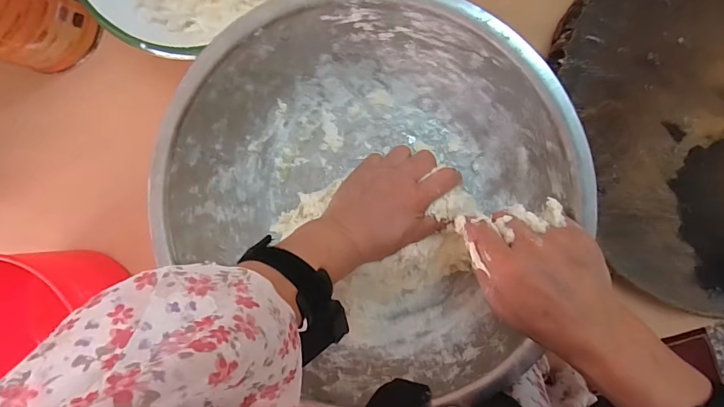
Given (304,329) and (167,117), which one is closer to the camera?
(304,329)

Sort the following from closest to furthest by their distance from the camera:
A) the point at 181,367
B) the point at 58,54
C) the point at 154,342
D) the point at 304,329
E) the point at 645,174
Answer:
the point at 181,367 → the point at 154,342 → the point at 304,329 → the point at 645,174 → the point at 58,54

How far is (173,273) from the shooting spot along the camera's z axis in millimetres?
213

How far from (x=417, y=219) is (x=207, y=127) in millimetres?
199

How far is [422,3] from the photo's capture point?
11.33 inches

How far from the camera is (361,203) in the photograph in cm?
35.3

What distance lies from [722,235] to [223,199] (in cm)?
45.2

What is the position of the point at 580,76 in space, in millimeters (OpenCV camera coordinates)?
(184, -107, 325)

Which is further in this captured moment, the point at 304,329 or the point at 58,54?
the point at 58,54

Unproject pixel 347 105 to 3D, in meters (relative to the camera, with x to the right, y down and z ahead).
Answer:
(-0.014, -0.100, 0.408)

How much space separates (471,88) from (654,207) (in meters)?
0.187

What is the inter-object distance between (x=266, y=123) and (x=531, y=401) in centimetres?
33.6

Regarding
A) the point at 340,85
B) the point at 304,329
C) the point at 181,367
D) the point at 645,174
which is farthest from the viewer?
the point at 340,85

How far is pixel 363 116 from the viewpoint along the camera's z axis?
0.407m

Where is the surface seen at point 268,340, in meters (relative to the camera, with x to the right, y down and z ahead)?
(-0.046, 0.068, 0.203)

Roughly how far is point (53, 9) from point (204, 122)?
0.199 meters

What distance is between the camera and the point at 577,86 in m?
0.328

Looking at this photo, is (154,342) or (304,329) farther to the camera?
(304,329)

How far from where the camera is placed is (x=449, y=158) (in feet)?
1.298

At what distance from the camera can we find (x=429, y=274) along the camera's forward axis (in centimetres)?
37.3

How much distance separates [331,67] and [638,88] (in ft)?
0.883

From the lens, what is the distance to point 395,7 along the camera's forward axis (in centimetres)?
29.7

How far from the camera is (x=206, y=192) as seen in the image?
38.3 cm
